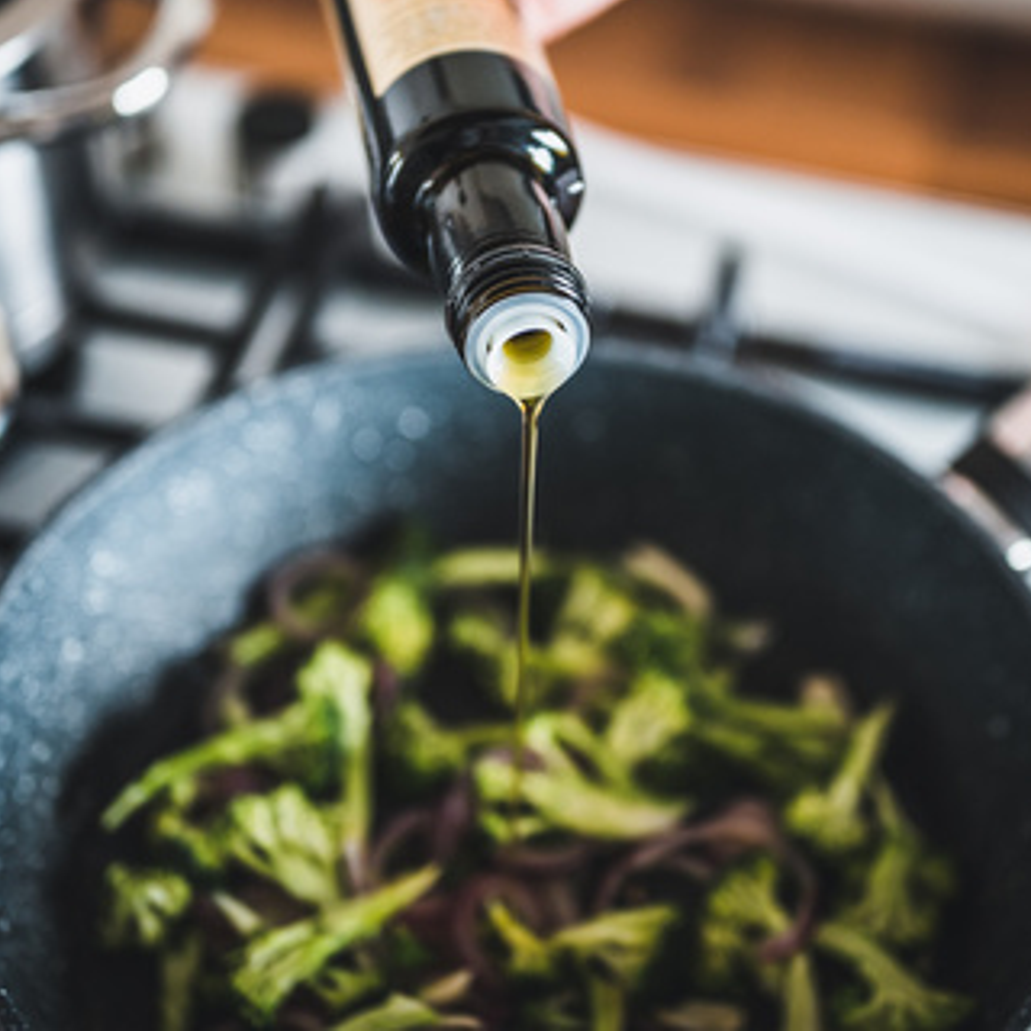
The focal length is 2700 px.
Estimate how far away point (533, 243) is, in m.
0.581
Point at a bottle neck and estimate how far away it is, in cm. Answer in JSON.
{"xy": [507, 278], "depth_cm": 57.6}
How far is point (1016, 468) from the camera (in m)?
0.724
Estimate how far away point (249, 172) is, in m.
0.894
